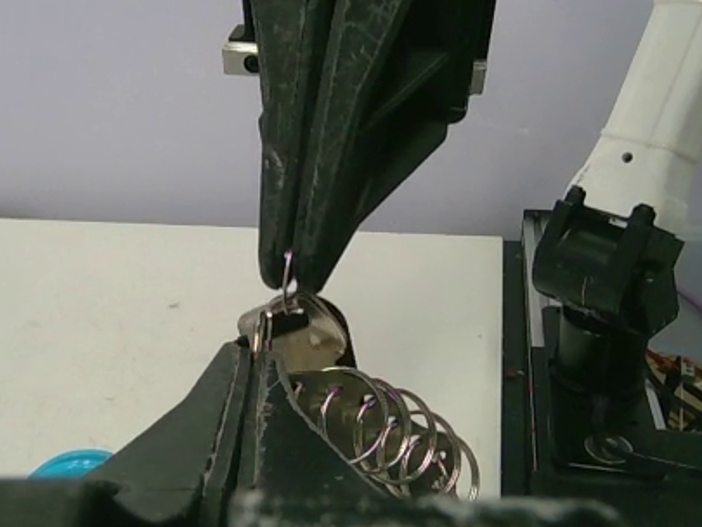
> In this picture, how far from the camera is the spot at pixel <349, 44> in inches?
Close to 5.9 in.
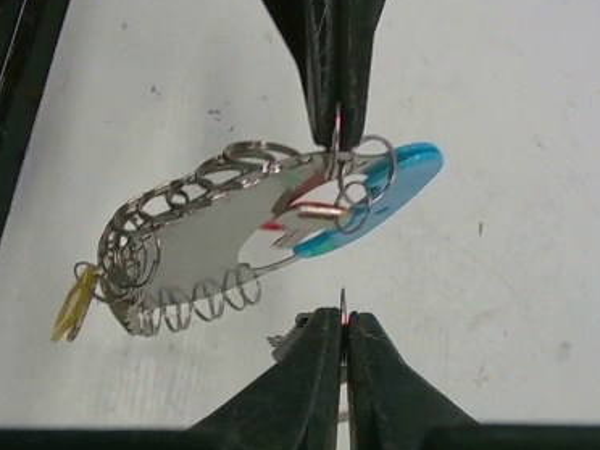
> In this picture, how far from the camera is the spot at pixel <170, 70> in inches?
Close to 18.0 in.
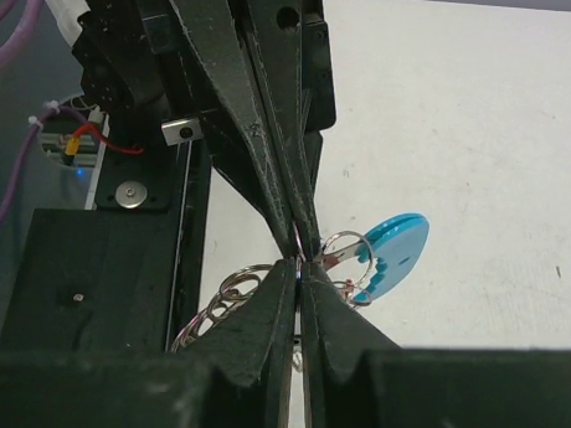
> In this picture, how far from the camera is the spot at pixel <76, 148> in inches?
Close to 19.3 in.
